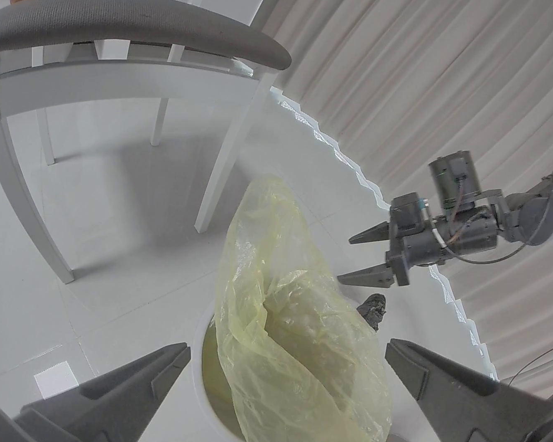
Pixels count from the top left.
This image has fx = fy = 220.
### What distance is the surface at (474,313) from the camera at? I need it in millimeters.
It's roughly 968 millimeters from the lens.

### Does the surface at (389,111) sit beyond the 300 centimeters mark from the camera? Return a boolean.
false

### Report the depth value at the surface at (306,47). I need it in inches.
52.3 inches, roughly.

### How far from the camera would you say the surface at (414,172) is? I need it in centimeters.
About 112.7 centimeters.

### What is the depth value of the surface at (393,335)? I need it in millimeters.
Looks like 653 millimeters.

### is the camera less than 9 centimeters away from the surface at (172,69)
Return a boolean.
false

